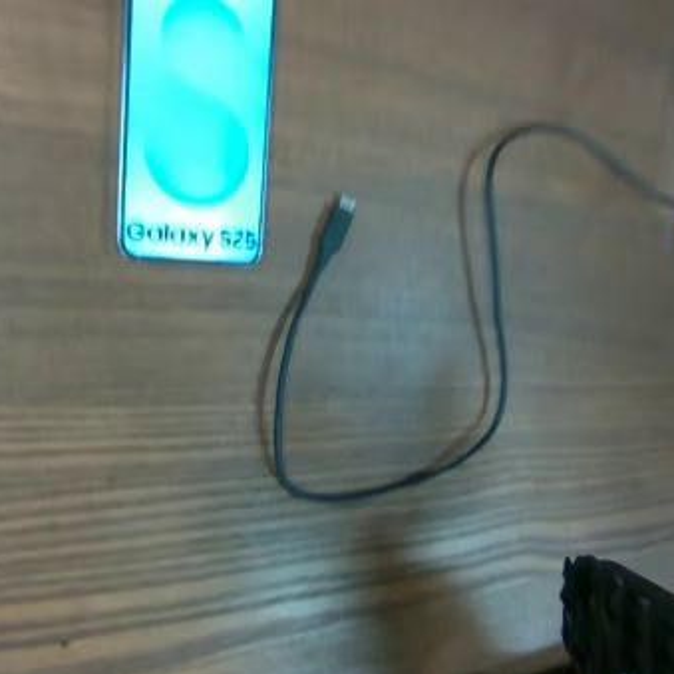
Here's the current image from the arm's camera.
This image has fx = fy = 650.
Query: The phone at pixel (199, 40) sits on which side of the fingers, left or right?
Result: I'm going with left.
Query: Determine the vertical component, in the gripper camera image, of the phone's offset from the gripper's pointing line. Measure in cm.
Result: 7.4 cm up in the wrist view.
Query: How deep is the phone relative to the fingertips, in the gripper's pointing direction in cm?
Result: Close to 25.3 cm.
